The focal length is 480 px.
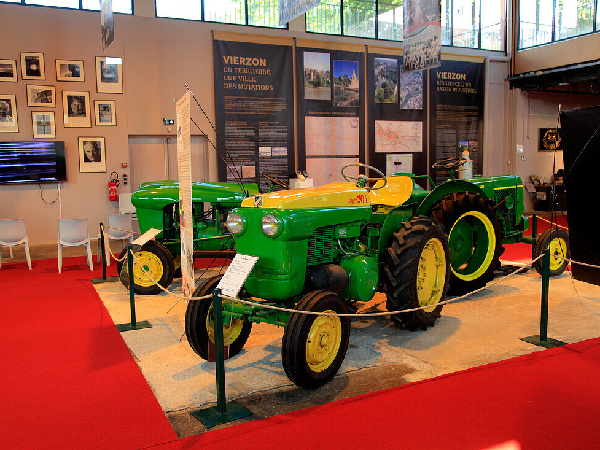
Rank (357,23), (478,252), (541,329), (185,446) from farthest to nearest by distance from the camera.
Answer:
1. (357,23)
2. (478,252)
3. (541,329)
4. (185,446)

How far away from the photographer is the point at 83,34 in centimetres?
818

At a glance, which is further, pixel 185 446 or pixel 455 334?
pixel 455 334

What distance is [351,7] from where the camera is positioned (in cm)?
1043

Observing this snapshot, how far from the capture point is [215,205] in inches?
217

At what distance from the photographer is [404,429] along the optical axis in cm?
236

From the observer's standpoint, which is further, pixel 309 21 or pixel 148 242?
pixel 309 21

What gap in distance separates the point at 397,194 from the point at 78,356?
2.73 meters

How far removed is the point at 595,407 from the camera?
2583 millimetres

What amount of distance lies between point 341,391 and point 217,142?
7129 mm

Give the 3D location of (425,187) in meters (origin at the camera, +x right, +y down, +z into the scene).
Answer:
(3.00, -0.90, 11.67)

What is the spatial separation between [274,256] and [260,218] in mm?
254

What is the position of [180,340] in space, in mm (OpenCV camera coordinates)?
(-929, 899, 3732)

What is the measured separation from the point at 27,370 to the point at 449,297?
362 centimetres

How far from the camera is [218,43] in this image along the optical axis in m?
9.14

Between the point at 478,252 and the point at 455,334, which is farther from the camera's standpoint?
the point at 478,252

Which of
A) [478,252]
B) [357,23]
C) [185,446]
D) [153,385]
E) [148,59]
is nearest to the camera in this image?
[185,446]

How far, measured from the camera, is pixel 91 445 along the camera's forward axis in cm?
225

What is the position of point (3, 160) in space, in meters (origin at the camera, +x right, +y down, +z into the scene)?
(-4.90, -1.07, 7.83)

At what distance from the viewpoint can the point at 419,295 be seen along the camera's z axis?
3868 millimetres

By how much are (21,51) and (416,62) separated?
646 cm

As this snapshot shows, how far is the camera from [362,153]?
35.1ft

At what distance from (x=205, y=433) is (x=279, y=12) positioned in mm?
5569
